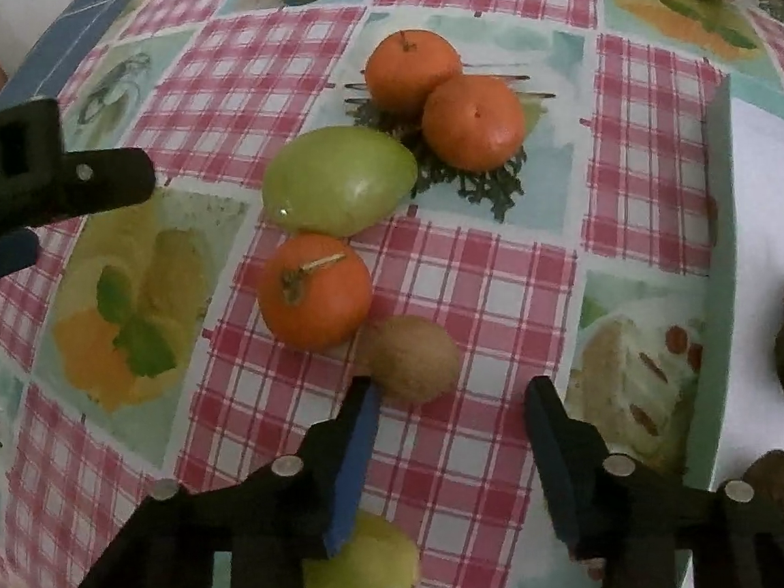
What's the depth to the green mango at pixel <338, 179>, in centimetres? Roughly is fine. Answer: 12 centimetres
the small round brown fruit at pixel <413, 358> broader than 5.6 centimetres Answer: no
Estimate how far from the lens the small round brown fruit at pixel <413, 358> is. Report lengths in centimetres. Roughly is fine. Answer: 11 centimetres
